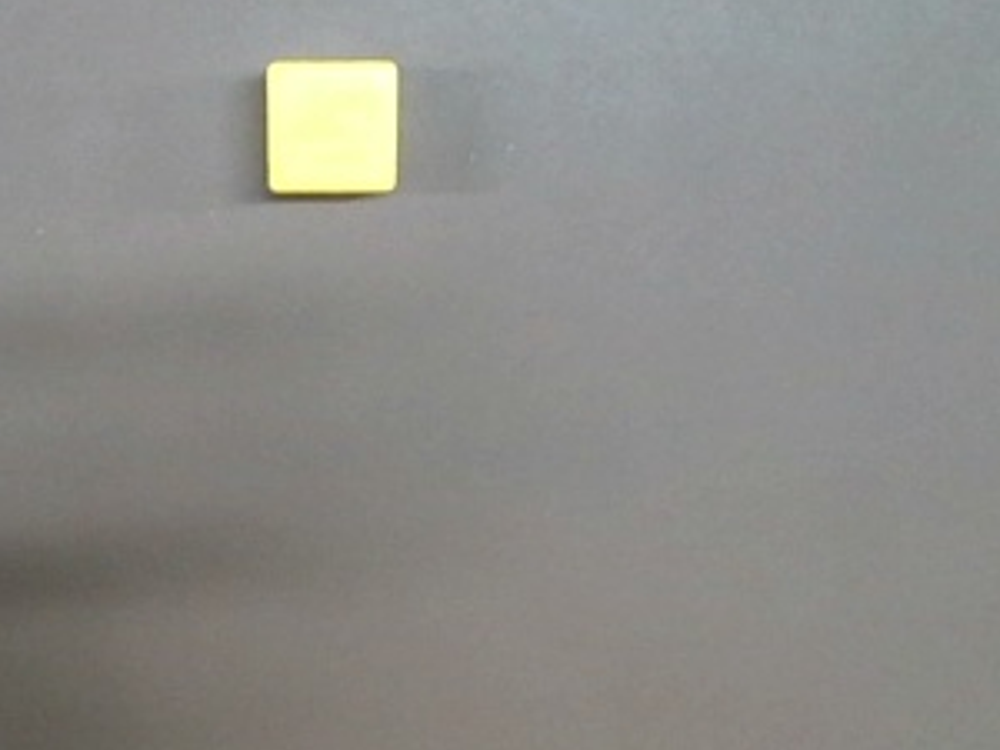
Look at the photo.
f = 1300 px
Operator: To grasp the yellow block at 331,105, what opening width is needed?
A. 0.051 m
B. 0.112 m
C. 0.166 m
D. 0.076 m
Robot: A.
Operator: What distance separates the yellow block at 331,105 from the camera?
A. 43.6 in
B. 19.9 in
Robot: B.
